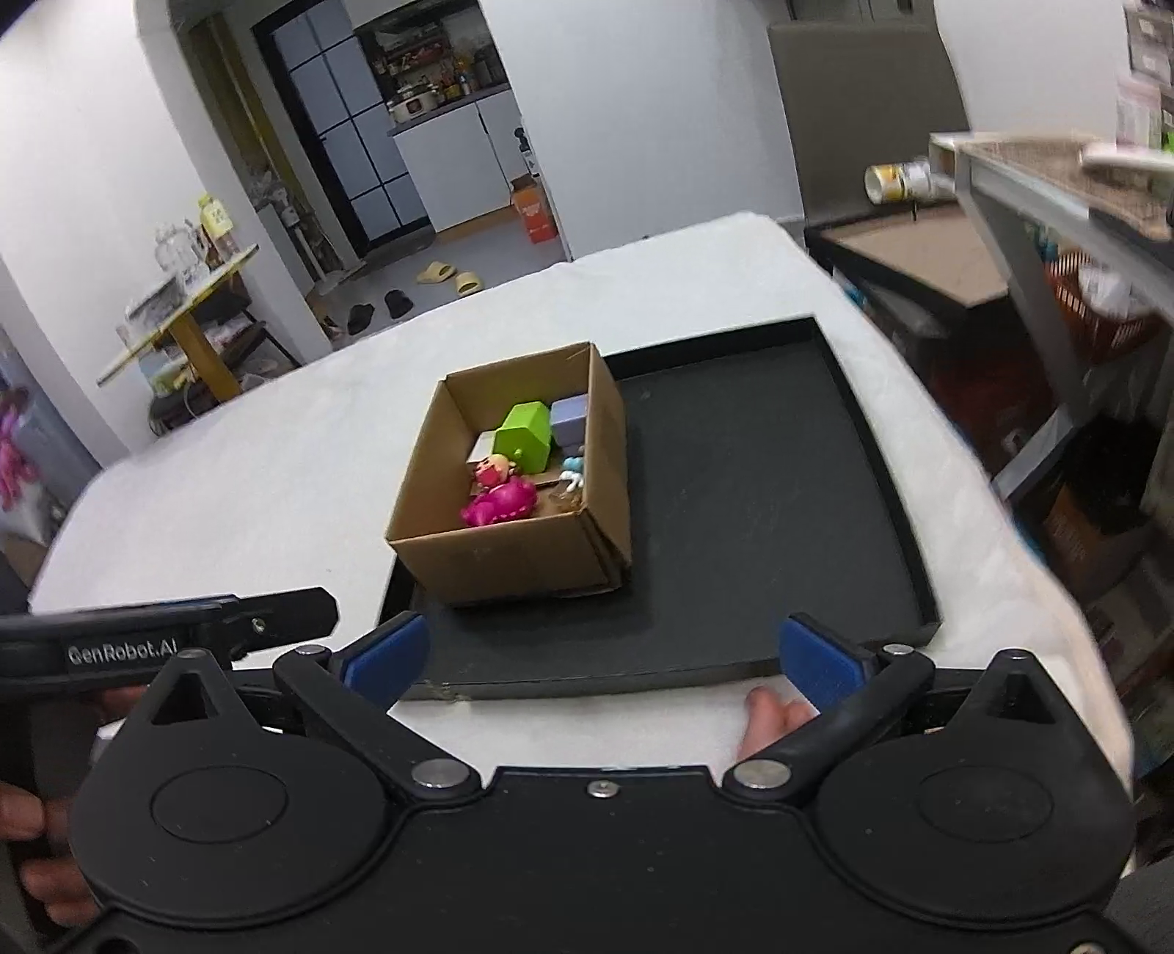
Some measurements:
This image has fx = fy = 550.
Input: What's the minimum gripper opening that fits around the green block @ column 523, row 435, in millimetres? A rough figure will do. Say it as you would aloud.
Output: Fifty millimetres.
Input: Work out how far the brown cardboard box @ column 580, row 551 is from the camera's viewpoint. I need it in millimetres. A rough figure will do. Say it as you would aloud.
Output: Three hundred sixty-three millimetres.
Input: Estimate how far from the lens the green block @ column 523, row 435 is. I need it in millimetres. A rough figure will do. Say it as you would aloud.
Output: Four hundred eighty-one millimetres.
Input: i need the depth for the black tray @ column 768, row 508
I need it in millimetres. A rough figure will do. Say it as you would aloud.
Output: Four hundred twenty-three millimetres.
